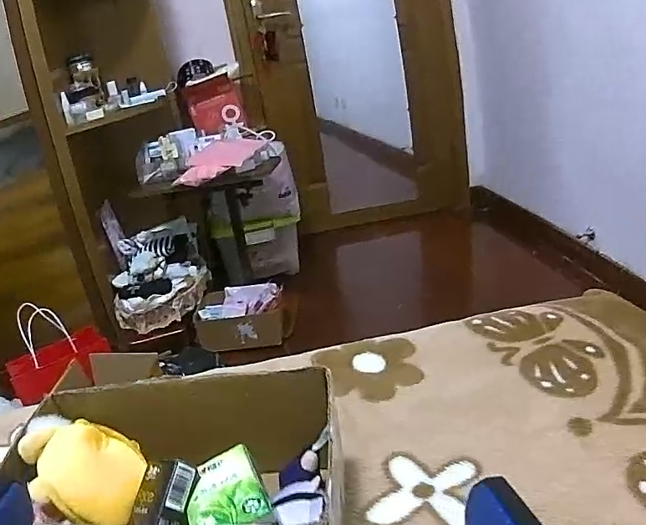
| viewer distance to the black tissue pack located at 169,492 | 291 mm |
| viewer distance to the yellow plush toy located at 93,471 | 303 mm |
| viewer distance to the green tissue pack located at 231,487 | 297 mm |
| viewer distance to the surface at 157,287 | 1371 mm |
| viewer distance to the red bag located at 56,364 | 936 mm |
